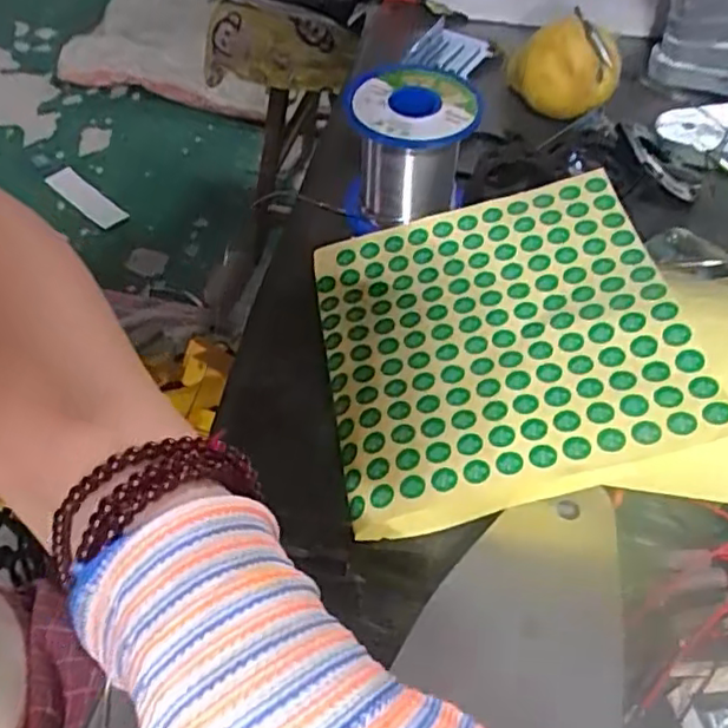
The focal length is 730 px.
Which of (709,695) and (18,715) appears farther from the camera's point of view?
(18,715)

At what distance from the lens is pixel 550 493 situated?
0.263m

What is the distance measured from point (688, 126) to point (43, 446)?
0.406 m

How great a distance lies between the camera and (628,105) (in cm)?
43.0

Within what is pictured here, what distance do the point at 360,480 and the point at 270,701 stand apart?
155mm

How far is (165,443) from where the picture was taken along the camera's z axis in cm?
16.4

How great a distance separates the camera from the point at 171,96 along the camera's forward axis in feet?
6.531

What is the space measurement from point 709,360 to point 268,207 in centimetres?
123.3

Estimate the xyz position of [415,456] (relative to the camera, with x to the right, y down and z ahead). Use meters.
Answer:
(0.020, 0.035, 0.276)

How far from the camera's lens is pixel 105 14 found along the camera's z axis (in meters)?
2.448

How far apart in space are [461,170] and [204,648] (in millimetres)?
329

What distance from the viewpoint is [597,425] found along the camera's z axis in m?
0.262

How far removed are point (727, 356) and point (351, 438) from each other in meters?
0.143

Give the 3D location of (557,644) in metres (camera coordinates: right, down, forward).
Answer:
(0.066, 0.096, 0.247)

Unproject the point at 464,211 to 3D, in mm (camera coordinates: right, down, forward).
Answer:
(48, -73, 352)

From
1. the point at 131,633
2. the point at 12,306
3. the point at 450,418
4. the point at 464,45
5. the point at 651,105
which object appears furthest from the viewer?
the point at 464,45

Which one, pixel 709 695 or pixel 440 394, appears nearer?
pixel 709 695

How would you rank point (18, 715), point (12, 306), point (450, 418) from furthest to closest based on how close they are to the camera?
1. point (18, 715)
2. point (450, 418)
3. point (12, 306)

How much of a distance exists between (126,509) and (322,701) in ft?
0.187

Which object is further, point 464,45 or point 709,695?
point 464,45

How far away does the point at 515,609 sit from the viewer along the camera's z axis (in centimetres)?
25.1

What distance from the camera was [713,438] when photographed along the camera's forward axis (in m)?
0.247

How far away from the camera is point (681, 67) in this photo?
487 mm
